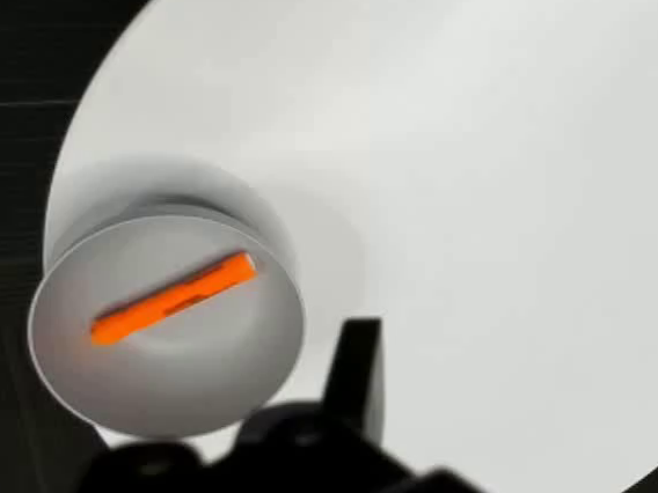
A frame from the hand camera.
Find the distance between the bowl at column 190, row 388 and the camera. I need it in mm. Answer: 631
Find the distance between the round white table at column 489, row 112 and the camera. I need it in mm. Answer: 601
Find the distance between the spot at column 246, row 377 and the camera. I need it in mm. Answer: 621
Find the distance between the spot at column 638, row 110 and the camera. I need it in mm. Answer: 612
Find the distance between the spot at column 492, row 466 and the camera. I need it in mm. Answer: 754
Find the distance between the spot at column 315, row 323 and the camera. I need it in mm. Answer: 661
